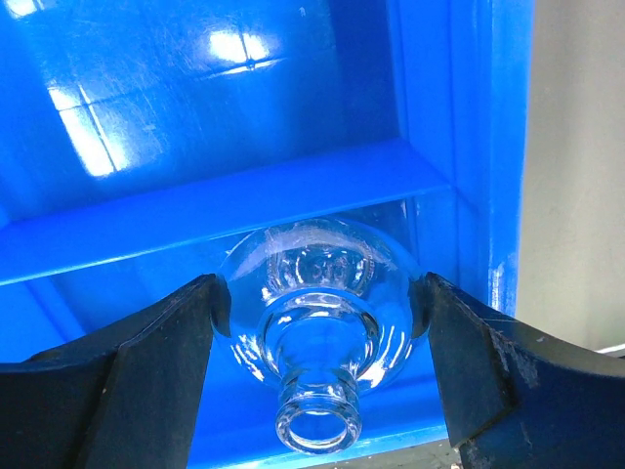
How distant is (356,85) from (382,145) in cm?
2.7

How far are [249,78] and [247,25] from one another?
19 mm

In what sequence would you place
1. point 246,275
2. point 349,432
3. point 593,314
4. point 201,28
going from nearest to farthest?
1. point 349,432
2. point 246,275
3. point 201,28
4. point 593,314

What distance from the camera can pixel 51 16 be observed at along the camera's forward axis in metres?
0.137

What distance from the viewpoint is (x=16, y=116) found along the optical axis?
0.499 ft

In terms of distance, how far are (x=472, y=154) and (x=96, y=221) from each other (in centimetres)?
14.5

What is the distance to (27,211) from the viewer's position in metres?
0.171

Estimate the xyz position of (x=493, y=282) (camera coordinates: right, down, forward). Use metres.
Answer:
(0.052, 0.014, 0.112)

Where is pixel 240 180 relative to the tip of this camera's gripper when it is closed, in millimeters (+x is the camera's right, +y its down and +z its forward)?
(-34, -43, 16)

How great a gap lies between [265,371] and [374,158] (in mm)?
93

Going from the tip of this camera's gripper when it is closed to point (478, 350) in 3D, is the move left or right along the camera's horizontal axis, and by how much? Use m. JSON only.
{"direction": "right", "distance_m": 0.037}

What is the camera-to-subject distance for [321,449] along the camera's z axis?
0.097 m

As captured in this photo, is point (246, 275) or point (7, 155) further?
point (7, 155)

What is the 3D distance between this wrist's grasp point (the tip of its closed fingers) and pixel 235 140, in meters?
0.072

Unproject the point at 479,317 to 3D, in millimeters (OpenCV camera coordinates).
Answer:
(39, 20, 91)

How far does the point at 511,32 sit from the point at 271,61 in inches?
3.75

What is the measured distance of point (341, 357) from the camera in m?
0.101

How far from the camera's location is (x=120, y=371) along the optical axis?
0.128 ft

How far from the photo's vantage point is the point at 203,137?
6.40 inches

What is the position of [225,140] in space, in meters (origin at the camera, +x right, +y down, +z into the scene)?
(-0.040, -0.041, 0.164)

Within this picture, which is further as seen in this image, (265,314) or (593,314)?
(593,314)

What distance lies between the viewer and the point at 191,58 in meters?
0.148

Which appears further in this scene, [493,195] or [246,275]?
[246,275]

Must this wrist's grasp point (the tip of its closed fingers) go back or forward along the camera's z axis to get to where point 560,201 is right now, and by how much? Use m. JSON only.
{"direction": "forward", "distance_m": 0.046}

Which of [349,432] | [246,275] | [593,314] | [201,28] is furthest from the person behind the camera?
[593,314]

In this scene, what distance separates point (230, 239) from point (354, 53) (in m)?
0.101

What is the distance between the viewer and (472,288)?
12.3 cm
